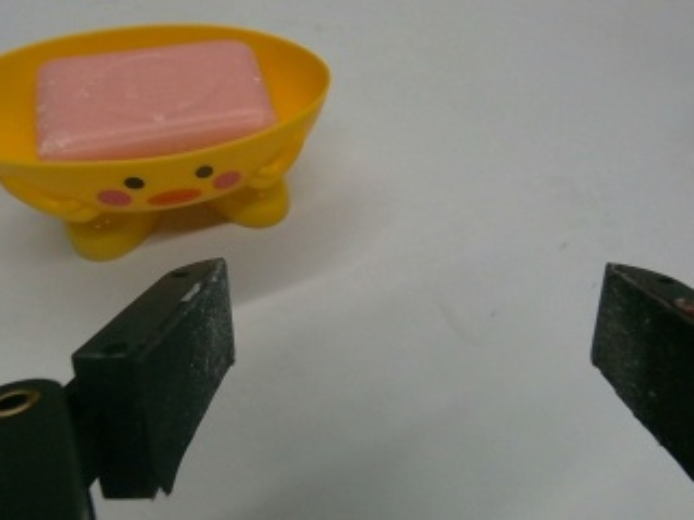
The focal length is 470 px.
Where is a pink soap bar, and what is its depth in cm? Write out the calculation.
Location: (152, 98)
Edge pixels: (38, 115), (266, 88)
Span in the image = √((266 − 38)² + (115 − 88)²) = 230 px
Real span ≈ 7.3 cm
Distance = focal length × real span / span in the image = 470 × 7.3 / 230 = 14.9 cm
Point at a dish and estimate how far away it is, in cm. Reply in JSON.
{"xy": [139, 172], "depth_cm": 14.2}
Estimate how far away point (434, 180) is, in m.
0.229
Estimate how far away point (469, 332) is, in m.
0.184
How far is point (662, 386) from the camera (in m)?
0.076
